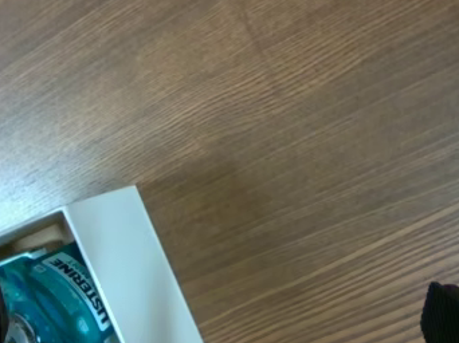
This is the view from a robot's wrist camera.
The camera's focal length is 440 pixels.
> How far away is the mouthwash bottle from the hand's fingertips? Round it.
roughly 18 cm
